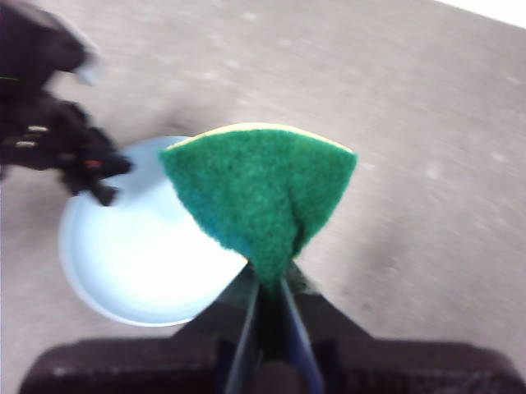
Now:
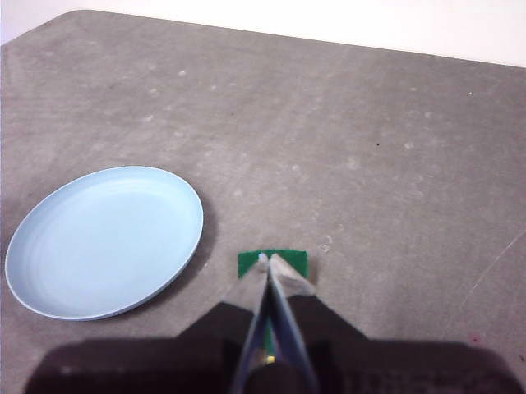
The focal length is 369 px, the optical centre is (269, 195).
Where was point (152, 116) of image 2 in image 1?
[215, 72]
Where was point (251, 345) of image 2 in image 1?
on the gripper
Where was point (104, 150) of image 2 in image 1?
[163, 111]
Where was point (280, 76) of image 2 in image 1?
[361, 38]
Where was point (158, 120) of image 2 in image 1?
[221, 79]
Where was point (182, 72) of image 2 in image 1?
[250, 16]
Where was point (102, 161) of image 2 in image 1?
[161, 124]
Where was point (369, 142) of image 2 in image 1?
[455, 145]
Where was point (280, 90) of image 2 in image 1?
[360, 58]
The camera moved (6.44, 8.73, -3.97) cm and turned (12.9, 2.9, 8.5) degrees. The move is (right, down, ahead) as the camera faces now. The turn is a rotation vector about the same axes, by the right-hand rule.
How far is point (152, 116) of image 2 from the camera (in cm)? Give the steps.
Same point in image 1: (215, 72)
Lens distortion: small
With the camera's turn undone = (215, 72) rotated by (-12.9, -2.9, -8.5) degrees = (188, 168)
Disparity in y = 168 - 116 = 52 px
Pixels from centre = 168 - 195 = -27 px
Depth = (focal length × move down - pixels from centre × move ahead) / disparity = (369 × 8.73 - (-27) × (-3.97)) / 52 = (3221.37 - 107.19) / 52 = 3114.18 / 52 = 59.9 cm
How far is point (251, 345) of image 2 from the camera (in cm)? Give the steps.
Same point in image 1: it moves with the camera, so can't triangulate
Depth by eye ≈ 9.1 cm
